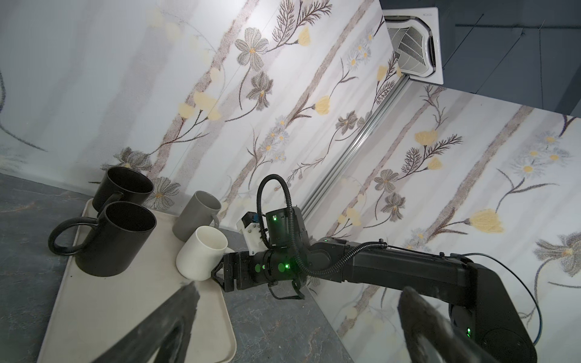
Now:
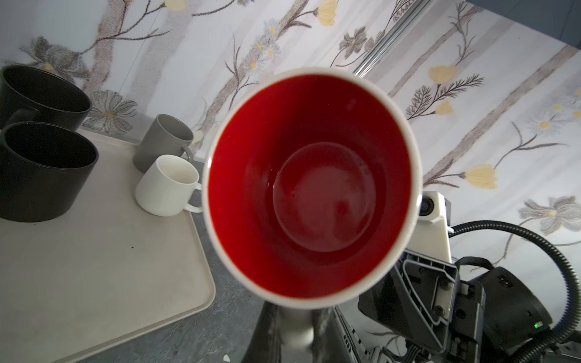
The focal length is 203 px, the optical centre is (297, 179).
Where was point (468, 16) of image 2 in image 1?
[436, 94]
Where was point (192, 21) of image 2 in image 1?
[225, 125]
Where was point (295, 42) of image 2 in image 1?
[299, 128]
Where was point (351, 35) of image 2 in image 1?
[344, 118]
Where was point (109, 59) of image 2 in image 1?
[166, 156]
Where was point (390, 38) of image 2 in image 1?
[377, 116]
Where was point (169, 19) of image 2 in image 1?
[210, 126]
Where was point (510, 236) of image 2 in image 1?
[535, 281]
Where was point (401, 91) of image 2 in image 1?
[394, 154]
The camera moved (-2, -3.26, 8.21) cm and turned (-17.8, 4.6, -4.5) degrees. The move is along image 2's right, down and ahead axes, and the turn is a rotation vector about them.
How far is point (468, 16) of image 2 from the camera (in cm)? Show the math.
Same point in image 1: (436, 94)
Lens distortion: small, but non-square pixels can throw off triangulation
Depth ~ 67.7 cm
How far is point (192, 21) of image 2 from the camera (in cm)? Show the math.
Same point in image 1: (225, 125)
Lens distortion: small, but non-square pixels can throw off triangulation
Depth ~ 44.2 cm
